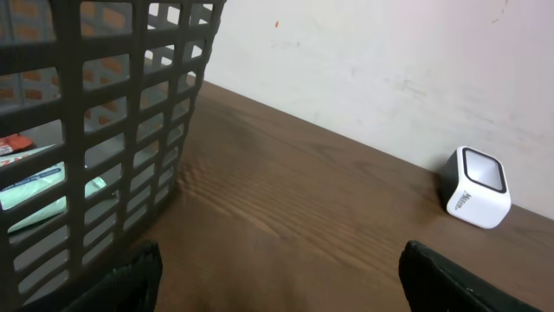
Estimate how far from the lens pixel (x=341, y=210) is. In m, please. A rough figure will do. 0.40 meters
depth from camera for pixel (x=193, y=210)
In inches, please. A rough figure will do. 13 inches
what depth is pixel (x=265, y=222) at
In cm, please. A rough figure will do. 34 centimeters
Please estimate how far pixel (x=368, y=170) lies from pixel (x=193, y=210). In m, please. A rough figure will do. 0.33 meters
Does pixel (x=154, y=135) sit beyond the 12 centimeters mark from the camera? Yes
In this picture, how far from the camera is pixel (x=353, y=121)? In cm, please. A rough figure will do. 60 centimeters
